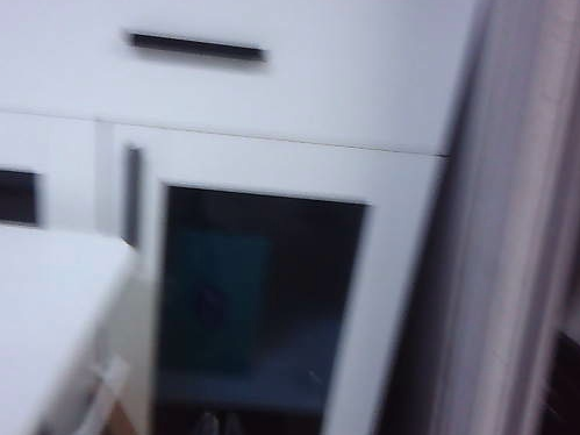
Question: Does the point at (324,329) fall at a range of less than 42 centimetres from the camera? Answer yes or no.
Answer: No.

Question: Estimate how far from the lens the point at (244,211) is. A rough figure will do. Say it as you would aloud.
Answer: Sixty-seven centimetres.

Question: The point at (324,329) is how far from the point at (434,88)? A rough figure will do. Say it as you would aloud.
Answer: Thirty-five centimetres.

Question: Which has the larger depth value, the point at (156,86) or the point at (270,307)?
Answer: The point at (270,307).

